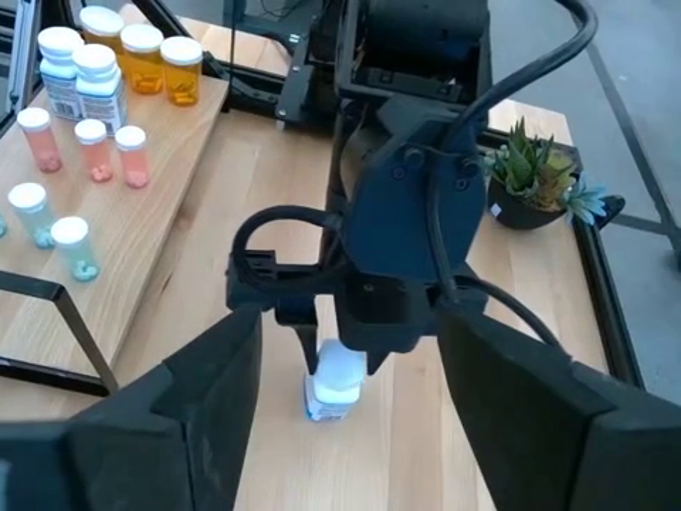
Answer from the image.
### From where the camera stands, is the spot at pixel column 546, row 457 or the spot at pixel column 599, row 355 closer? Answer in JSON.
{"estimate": "spot at pixel column 546, row 457"}

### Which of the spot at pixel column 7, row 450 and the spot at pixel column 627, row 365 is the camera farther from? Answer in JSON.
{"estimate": "spot at pixel column 627, row 365"}

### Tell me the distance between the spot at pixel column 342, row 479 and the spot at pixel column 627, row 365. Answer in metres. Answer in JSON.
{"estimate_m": 0.341}

